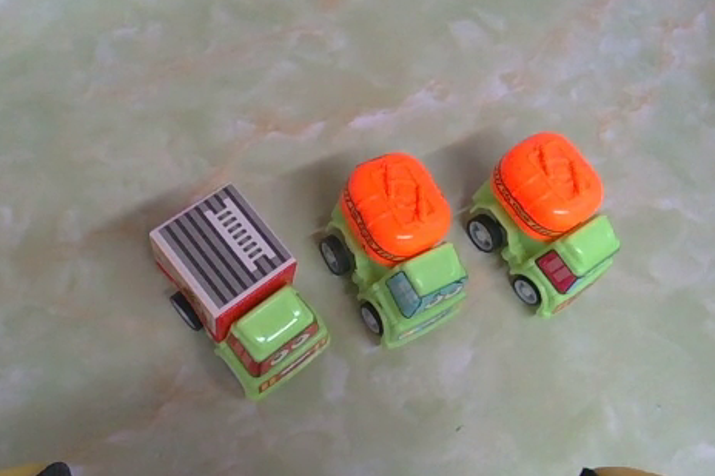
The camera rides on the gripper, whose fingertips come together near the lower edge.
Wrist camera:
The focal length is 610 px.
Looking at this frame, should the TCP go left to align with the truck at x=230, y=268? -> yes
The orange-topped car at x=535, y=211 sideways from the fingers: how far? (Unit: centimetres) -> Close to 6.0 centimetres right.
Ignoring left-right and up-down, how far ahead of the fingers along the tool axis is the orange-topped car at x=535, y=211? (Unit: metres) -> Roughly 0.093 metres.
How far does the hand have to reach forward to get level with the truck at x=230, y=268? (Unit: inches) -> Approximately 2.5 inches.
